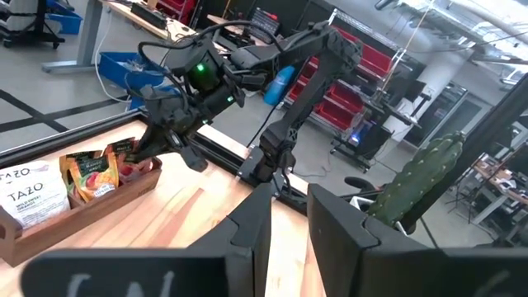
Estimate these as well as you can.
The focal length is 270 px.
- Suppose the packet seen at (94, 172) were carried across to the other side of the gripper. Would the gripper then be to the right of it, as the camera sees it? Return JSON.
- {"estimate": "no"}
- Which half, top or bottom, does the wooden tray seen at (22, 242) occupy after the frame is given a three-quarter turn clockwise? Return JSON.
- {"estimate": "bottom"}
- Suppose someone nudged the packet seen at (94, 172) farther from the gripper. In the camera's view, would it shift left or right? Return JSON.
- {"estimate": "left"}
